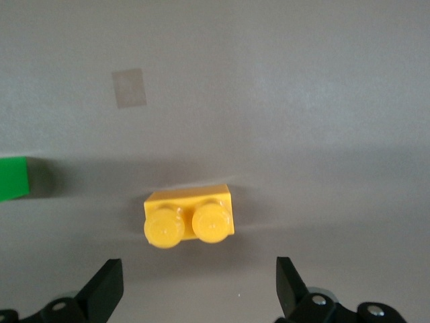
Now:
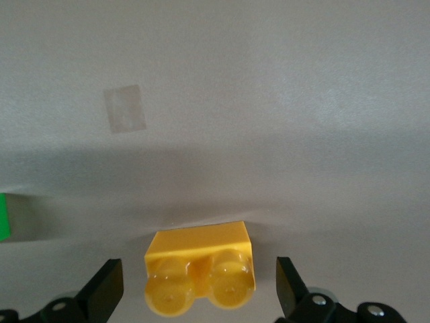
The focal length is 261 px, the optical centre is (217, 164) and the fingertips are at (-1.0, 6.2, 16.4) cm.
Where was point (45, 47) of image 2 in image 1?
[65, 35]
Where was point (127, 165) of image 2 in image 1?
[130, 135]
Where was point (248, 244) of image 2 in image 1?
[228, 195]
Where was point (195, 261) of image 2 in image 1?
[185, 207]
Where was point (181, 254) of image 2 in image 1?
[173, 201]
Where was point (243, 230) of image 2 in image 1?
[225, 188]
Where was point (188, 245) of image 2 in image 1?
[179, 196]
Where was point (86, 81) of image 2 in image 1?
[97, 64]
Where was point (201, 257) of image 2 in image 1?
[189, 205]
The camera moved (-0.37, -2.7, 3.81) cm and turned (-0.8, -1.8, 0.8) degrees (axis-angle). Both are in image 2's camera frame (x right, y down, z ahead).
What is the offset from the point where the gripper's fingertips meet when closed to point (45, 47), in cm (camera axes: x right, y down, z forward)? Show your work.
In image 1: (65, 35)
Lens distortion: small
Corrected for the turn = (65, 35) rotated by (0.8, 1.8, -0.8) degrees = (73, 35)
Parallax in x = 73 − 45 = 28 px
Pixels from centre = 73 − 217 = -144 px
Depth = (focal length × move right − pixels from centre × move ahead) / parallax = (261 × (-0.37) − (-144) × 3.81) / 28 = (-96.57 − (-548.64)) / 28 = 452.07 / 28 = 16.1 cm
Right of the camera = (x − centre x) × depth / focal length = (45 − 217) × 16.1 / 261 = -10.6 cm
Down from the camera = (y − centre y) × depth / focal length = (47 − 164) × 16.1 / 261 = -7.2 cm
From the fingertips = (right, down, depth) − fingertips = (-10.6, -7.2, 16.1) − (-1.0, 6.2, 16.4) = (-9.6, -13.4, -0.3) cm
Would closing now pinch that exact spot? no
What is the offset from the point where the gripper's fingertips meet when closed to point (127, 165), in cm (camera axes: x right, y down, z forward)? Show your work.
In image 1: (130, 135)
Lens distortion: small
Corrected for the turn = (130, 135) rotated by (0.8, 1.8, -0.8) degrees = (138, 133)
Parallax in y = 133 − 165 = -32 px
Pixels from centre = 133 − 164 = -31 px
Depth = (focal length × move down − pixels from centre × move ahead) / parallax = (261 × (-2.7) − (-31) × 3.81) / (-32) = (-704.7 − (-118.11)) / (-32) = -586.59 / (-32) = 18.3 cm
Right of the camera = (x − centre x) × depth / focal length = (127 − 217) × 18.3 / 261 = -6.3 cm
Down from the camera = (y − centre y) × depth / focal length = (165 − 164) × 18.3 / 261 = 0.1 cm
From the fingertips = (right, down, depth) − fingertips = (-6.3, 0.1, 18.3) − (-1.0, 6.2, 16.4) = (-5.3, -6.1, 1.9) cm
Would closing now pinch that exact spot? no
